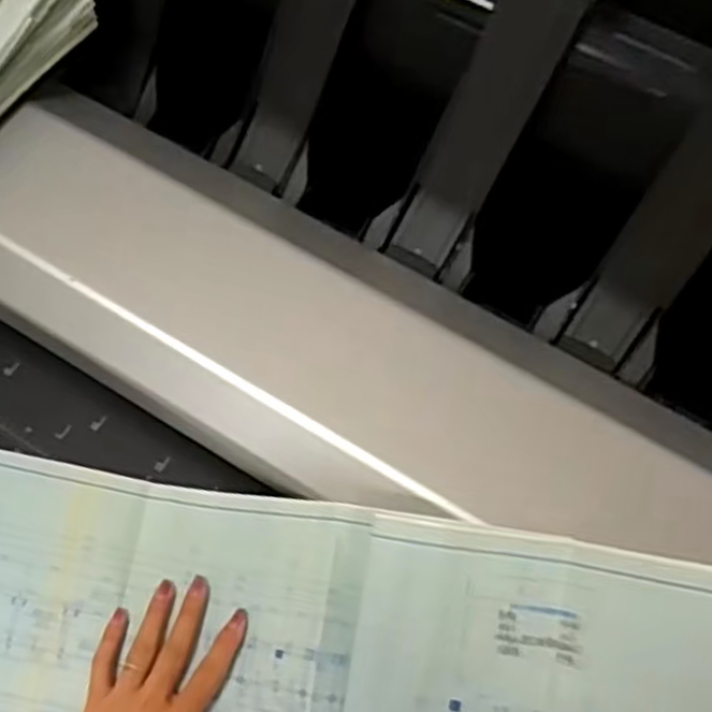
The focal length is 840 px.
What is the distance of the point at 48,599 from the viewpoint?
56.1cm

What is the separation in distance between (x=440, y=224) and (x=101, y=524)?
1.181 ft

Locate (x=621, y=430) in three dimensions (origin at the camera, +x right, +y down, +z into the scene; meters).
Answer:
(0.165, 0.053, 0.577)

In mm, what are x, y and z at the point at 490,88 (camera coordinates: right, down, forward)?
(90, -185, 690)

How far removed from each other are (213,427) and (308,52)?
322 millimetres

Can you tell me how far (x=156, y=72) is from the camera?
0.774 m

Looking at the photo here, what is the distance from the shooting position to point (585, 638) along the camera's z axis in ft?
1.700

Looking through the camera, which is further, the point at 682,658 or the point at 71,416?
the point at 71,416

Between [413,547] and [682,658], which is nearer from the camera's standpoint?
[682,658]

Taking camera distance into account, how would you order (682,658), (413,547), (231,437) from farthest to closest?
(231,437) > (413,547) > (682,658)

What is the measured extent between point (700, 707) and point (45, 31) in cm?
63.9

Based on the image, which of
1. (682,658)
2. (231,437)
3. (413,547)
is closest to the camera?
(682,658)

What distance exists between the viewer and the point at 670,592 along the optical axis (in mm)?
486

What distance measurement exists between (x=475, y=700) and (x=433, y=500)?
13.0 centimetres

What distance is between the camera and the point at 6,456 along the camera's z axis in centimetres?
60.5

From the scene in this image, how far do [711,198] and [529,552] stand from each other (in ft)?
0.966

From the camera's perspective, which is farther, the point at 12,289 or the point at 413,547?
the point at 12,289

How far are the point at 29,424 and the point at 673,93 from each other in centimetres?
51.2

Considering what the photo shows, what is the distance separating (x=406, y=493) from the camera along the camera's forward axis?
0.562m

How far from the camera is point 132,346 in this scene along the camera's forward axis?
0.589m

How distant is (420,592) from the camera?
520 millimetres

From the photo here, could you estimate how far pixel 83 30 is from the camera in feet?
2.322

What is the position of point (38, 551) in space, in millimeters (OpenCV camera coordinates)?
(-232, 142, 577)
